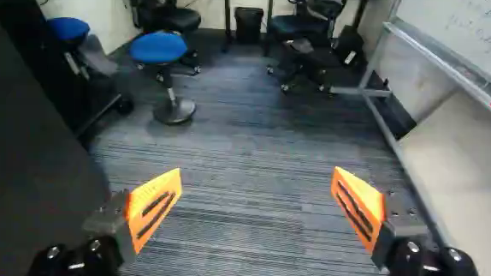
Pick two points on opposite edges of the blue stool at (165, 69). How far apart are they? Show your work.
Actual span ~ 57.9 cm
Edges: (152, 33), (185, 120)
Apparent span = sqrt((185 - 152)**2 + (120 - 33)**2) = 93 px
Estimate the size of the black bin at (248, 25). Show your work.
Actual span ~ 31.0 cm
Edges: (236, 25), (260, 25)
Apparent span = 260 - 236 = 24 px
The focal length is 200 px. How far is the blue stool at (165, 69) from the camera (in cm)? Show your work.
Depth = focal length * actual span / apparent span = 200 * 57.9 / 93 = 124.5 cm
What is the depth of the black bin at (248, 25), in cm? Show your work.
Depth = focal length * actual span / apparent span = 200 * 31.0 / 24 = 258.3 cm
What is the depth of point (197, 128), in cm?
149.1
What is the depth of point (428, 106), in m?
1.391
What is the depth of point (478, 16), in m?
0.805
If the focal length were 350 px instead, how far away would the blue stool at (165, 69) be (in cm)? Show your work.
Depth = focal length * actual span / apparent span = 350 * 57.9 / 93 = 217.9 cm
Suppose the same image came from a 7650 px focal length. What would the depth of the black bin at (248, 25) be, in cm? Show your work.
Depth = focal length * actual span / apparent span = 7650 * 31.0 / 24 = 9881.2 cm
